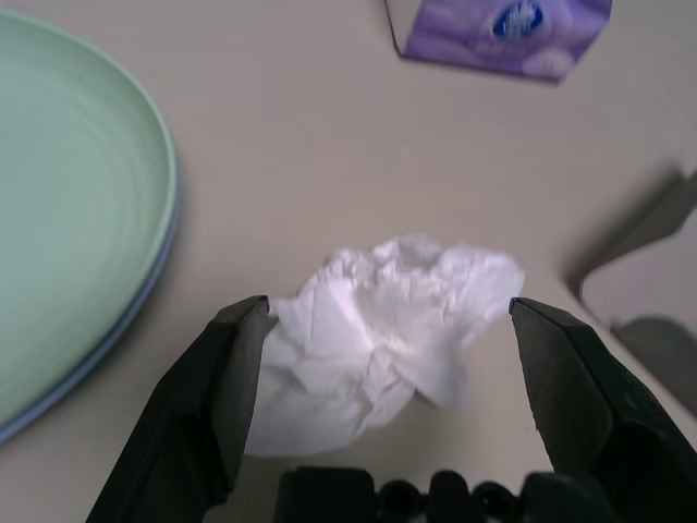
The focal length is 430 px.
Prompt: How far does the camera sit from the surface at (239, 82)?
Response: roughly 8.9 inches

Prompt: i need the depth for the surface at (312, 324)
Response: roughly 5.7 inches

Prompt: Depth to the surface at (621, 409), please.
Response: roughly 2.8 inches

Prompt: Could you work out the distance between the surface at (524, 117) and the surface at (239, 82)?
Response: roughly 6.8 inches

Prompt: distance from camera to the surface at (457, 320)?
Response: roughly 6.0 inches

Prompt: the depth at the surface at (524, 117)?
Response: roughly 10.5 inches

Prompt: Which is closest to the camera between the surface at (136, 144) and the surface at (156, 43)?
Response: the surface at (136, 144)

